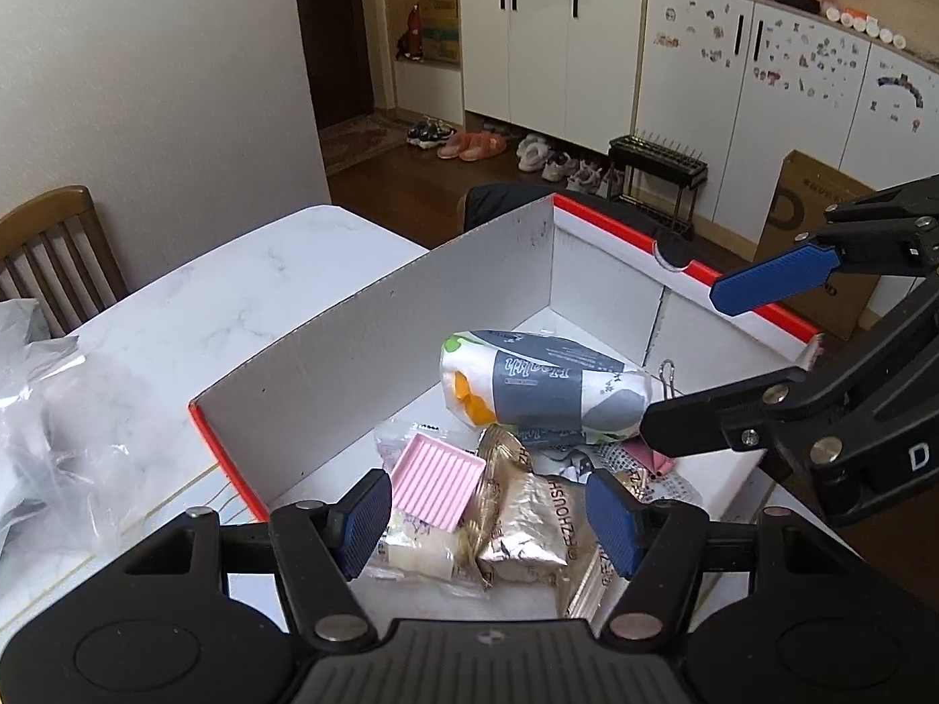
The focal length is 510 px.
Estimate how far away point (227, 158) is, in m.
1.019
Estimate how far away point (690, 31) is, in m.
1.371
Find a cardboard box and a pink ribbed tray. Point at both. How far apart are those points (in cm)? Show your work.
Cardboard box: at (440, 34), depth ≈ 222.7 cm
Pink ribbed tray: at (433, 480), depth ≈ 25.9 cm
Gap in the image plane ≈ 177.3 cm
Depth gap = 222.7 − 25.9 = 196.8 cm
Straight-line distance = √(gap in the image plane² + depth gap²) = √(177.3² + 196.8²) = 264.9 cm
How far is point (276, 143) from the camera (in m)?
1.098
